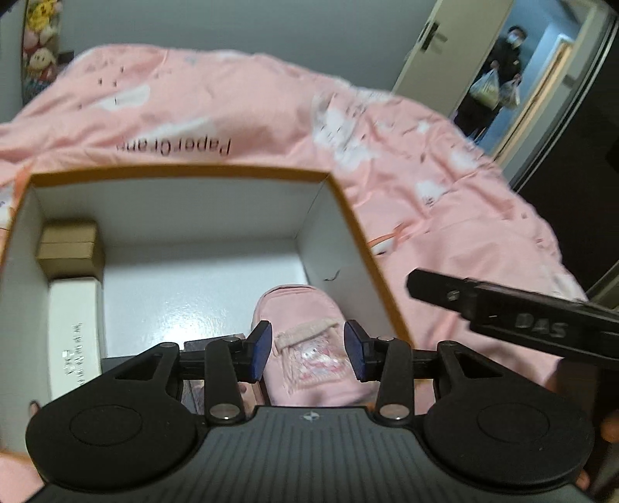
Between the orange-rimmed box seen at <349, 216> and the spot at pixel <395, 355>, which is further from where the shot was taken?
The orange-rimmed box seen at <349, 216>.

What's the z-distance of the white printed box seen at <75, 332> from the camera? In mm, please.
182 mm.

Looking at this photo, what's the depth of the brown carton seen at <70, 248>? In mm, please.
192 mm.

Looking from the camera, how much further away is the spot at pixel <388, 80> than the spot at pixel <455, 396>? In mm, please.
1754 mm.

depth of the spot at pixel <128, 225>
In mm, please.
250 mm.

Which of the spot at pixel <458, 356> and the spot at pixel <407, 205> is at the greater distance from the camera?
The spot at pixel <407, 205>.

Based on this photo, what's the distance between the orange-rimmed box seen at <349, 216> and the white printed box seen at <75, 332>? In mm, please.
275 mm.

